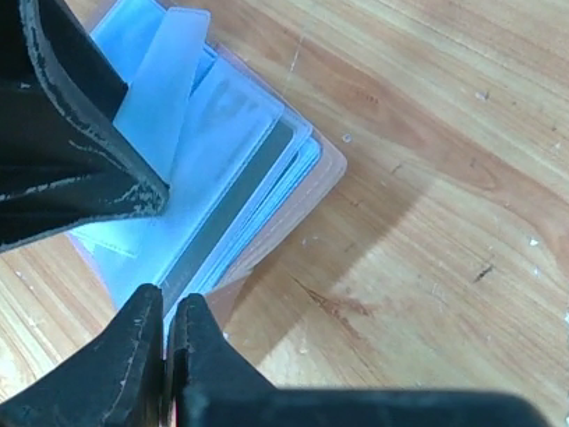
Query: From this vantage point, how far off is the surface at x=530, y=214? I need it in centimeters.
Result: 19.9cm
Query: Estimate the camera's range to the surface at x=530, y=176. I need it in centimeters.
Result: 20.0cm
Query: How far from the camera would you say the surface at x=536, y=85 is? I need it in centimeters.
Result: 20.4cm
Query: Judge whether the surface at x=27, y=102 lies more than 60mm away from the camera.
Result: Yes
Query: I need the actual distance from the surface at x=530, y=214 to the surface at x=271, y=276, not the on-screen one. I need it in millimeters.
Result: 87mm
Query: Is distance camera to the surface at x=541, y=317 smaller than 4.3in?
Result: No
